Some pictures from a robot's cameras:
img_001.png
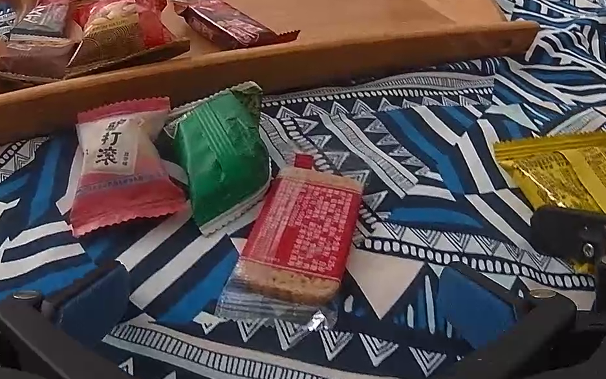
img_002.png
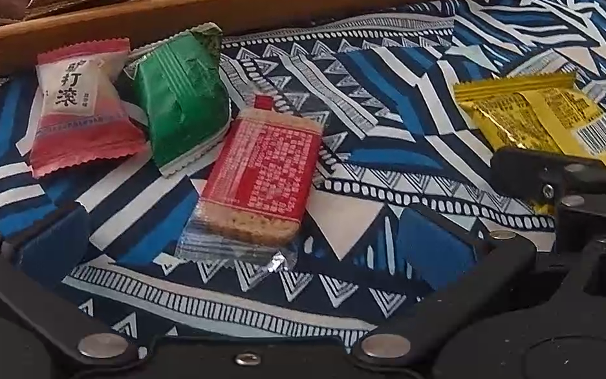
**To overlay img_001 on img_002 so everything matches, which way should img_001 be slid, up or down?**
Up

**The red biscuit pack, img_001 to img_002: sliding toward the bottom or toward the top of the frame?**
Toward the top

